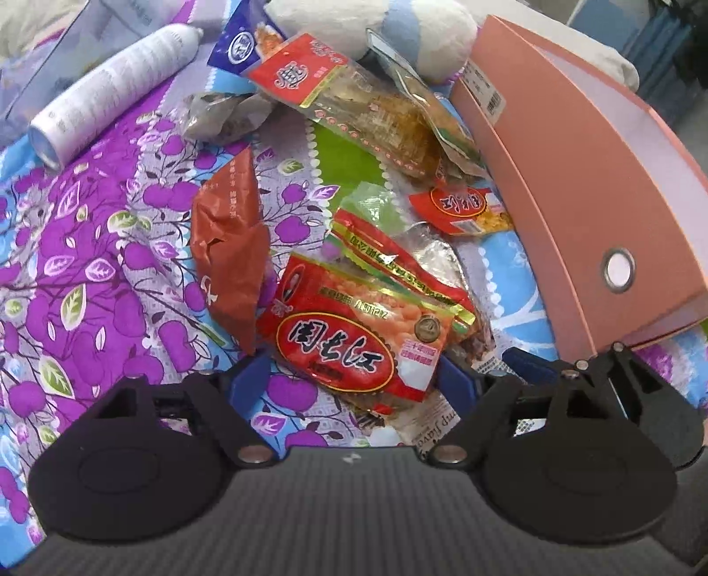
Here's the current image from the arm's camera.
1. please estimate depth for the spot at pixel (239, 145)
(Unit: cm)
Somewhere near 23.3 cm.
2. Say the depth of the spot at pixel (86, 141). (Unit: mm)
The spot at pixel (86, 141) sits about 191 mm away.
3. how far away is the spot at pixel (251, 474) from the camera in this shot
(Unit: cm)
5.3 cm from the camera.
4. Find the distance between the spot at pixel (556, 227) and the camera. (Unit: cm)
That's 19.7 cm.
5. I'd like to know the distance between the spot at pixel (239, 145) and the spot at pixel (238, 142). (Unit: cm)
Somewhere around 0.4 cm.
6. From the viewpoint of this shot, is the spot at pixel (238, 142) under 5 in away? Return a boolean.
false
